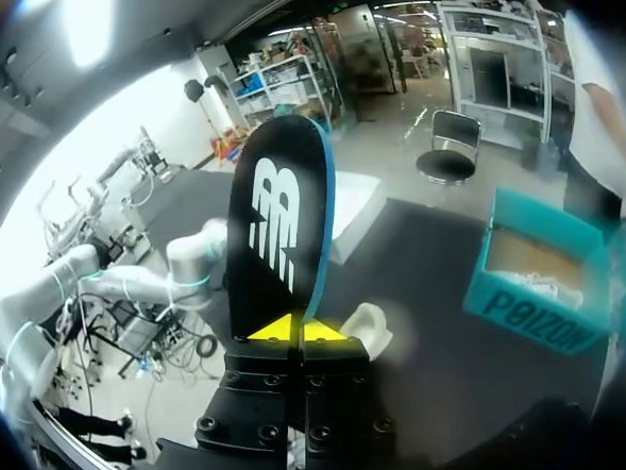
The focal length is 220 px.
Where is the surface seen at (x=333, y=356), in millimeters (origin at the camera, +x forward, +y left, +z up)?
(73, -8, -44)

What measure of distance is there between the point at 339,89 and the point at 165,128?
11.076 ft

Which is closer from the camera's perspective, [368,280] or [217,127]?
[368,280]

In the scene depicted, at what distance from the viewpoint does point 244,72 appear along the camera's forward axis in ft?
11.861

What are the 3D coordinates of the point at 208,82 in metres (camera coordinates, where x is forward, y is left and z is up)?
(3.554, 2.149, 3.226)

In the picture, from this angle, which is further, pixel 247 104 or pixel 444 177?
pixel 247 104

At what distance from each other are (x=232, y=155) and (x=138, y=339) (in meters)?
3.646

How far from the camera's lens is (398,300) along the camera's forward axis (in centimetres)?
49.5

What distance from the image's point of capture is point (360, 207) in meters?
0.616

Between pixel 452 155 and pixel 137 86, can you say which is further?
pixel 137 86

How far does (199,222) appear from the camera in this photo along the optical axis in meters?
1.072

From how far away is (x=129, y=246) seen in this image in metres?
2.740

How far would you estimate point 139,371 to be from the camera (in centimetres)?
130.3

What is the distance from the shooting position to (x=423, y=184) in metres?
1.891

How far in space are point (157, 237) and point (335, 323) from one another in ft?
4.020

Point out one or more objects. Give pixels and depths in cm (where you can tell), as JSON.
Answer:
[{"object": "insole", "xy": [277, 232]}, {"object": "shoe", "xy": [364, 320], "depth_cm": 40.6}, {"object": "teal shoebox", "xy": [542, 284]}]

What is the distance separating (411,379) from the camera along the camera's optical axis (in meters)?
0.356

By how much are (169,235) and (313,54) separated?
317.6 cm
